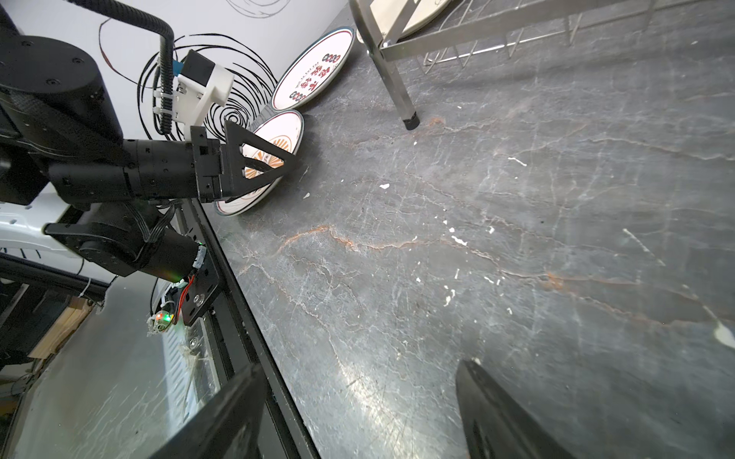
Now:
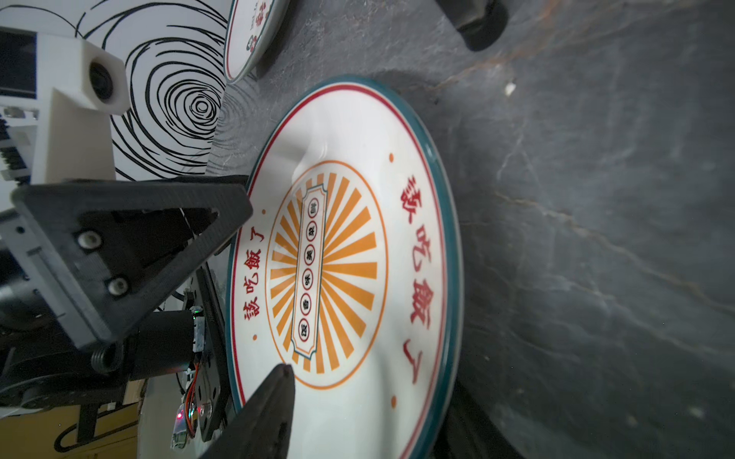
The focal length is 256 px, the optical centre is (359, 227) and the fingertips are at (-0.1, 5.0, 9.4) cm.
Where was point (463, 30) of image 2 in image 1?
[404, 121]
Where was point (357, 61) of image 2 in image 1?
[362, 122]
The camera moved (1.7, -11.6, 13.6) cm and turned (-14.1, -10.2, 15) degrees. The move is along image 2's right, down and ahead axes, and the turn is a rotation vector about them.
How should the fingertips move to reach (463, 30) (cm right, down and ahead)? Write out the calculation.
Match in image 1: (404, 121)
Lens distortion: small, but non-square pixels can throw off triangulation
Depth ≈ 9.5 cm
Right of the camera ≈ 3.9 cm
Down from the camera ≈ -6.9 cm
Offset = (right, down, depth) − fingertips = (3.9, -6.9, 9.5) − (-0.1, 5.0, 9.4) = (4.0, -11.9, 0.1) cm
Between the fingers? no
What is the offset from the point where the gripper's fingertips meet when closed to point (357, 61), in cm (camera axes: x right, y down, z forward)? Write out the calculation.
Match in image 1: (362, 122)
Lens distortion: small, but non-square pixels can throw off triangulation
Depth ≈ 16.1 cm
Right of the camera ≈ -0.1 cm
Down from the camera ≈ -9.8 cm
Offset = (right, down, depth) − fingertips = (-0.1, -9.8, 16.1) − (-0.1, 5.0, 9.4) = (0.0, -14.8, 6.7) cm
Between the fingers? no
